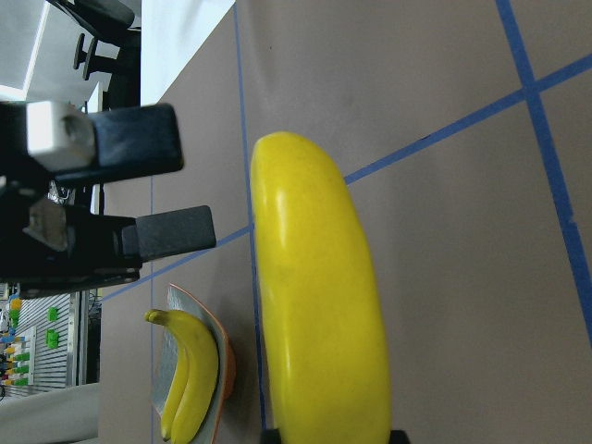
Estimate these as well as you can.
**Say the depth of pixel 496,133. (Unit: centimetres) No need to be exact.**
roughly 34 centimetres

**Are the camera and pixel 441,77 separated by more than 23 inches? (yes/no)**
no

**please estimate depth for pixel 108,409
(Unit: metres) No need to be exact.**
roughly 1.09 metres

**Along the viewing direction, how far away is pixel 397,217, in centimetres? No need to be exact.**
roughly 41 centimetres

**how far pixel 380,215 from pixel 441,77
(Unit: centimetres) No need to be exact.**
roughly 14 centimetres

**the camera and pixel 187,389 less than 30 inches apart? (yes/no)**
yes

